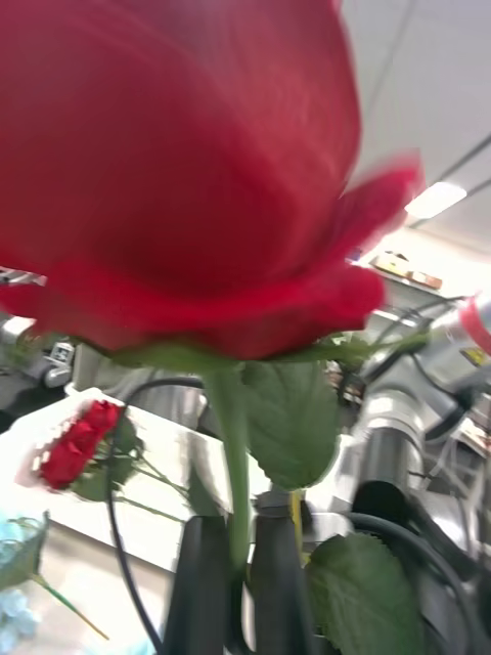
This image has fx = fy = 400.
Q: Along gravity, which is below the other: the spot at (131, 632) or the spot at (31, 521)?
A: spot at (131, 632)
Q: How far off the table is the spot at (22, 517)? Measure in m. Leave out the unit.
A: 0.094
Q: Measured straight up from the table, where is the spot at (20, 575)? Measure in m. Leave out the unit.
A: 0.064
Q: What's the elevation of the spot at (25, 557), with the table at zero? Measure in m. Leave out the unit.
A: 0.077
